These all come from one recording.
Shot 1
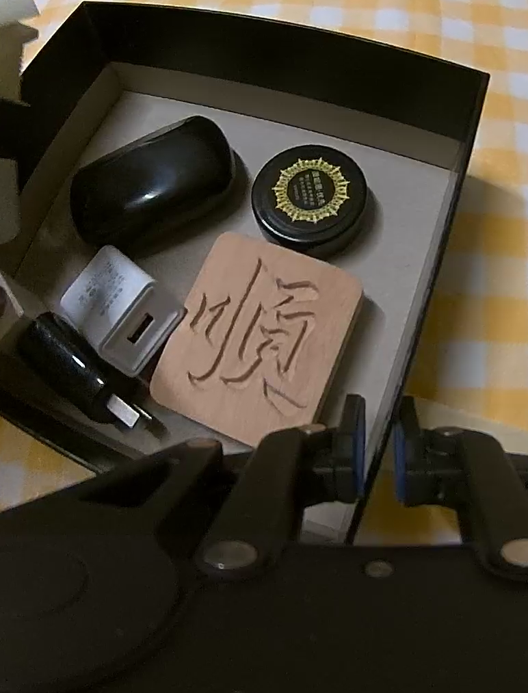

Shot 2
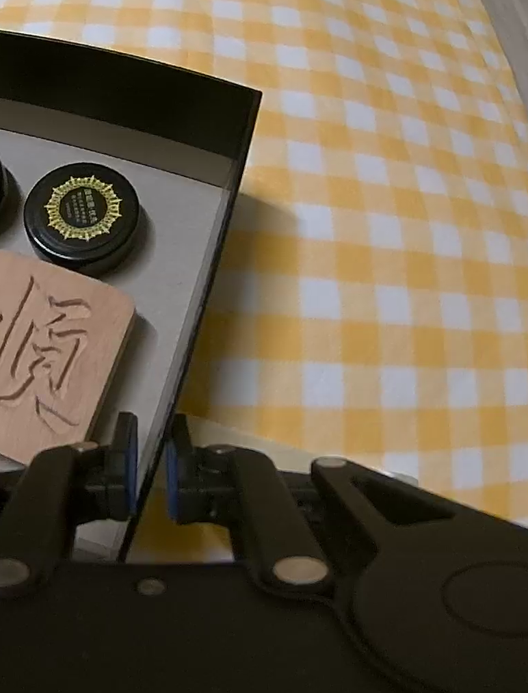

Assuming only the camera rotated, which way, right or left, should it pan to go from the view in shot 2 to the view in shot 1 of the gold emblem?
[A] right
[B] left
[B] left
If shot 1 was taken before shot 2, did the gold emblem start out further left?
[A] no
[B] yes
[A] no
